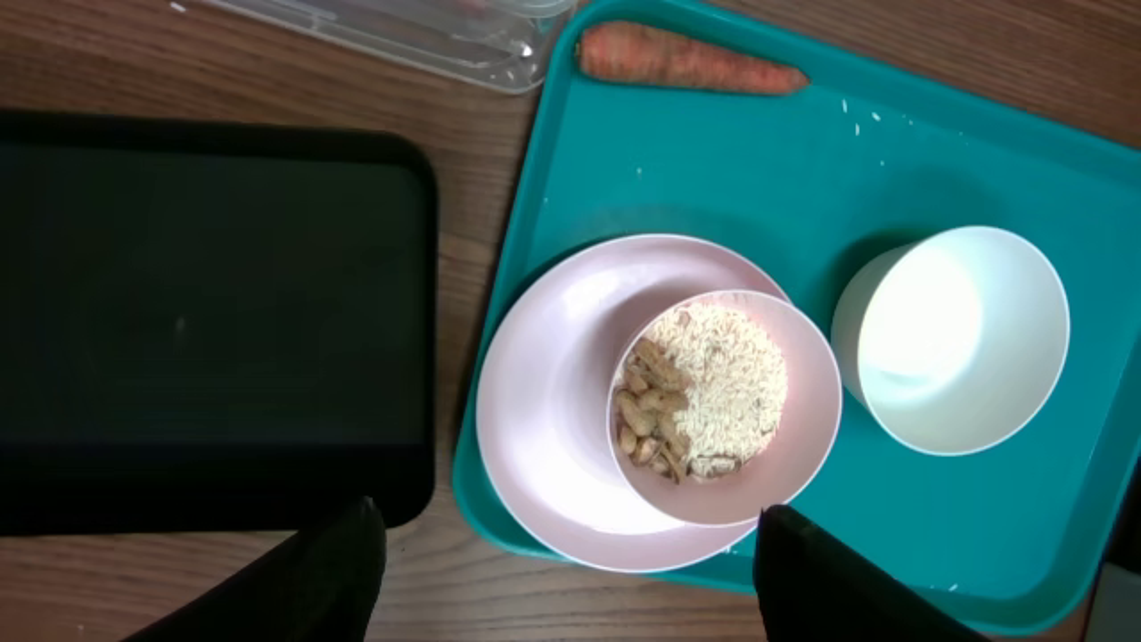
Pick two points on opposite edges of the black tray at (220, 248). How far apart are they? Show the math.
Actual size ~ 20.2 cm
Opposite edges: (218, 125), (218, 528)
Size in pixels = 528 - 125 = 403 px
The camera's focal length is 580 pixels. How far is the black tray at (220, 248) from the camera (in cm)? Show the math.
Distance = focal length * actual size / size in pixels = 580 * 20.2 / 403 = 29.1 cm
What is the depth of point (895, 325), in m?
0.33
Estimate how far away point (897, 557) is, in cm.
36.4
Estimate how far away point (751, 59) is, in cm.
29.1
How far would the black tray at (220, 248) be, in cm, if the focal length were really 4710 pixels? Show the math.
Distance = focal length * actual size / size in pixels = 4710 * 20.2 / 403 = 236.1 cm
